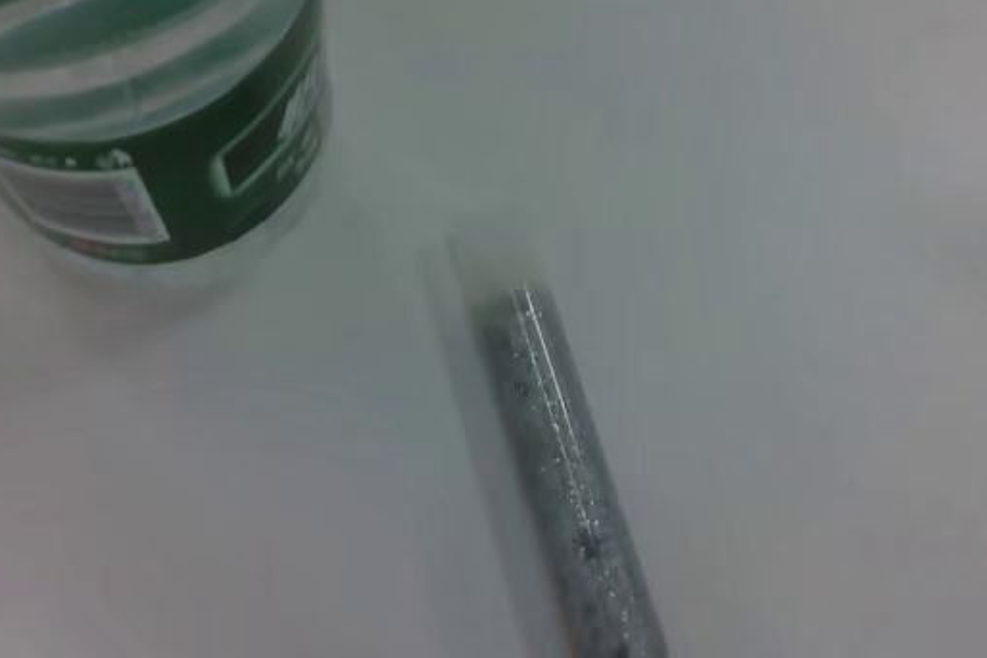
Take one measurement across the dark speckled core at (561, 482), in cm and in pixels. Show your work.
Actual span ≈ 1.5 cm
Edges: (525, 494), (605, 468)
Span in pixels = √((605 − 525)² + (494 − 468)²) = 84 px
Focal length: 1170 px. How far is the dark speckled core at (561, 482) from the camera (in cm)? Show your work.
Distance = focal length × actual span / span in pixels = 1170 × 1.5 / 84 = 20.9 cm
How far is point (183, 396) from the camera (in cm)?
20.8
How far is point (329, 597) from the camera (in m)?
0.198
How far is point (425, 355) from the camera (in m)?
0.212
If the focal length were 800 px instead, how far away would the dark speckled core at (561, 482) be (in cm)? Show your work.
Distance = focal length × actual span / span in pixels = 800 × 1.5 / 84 = 14.3 cm
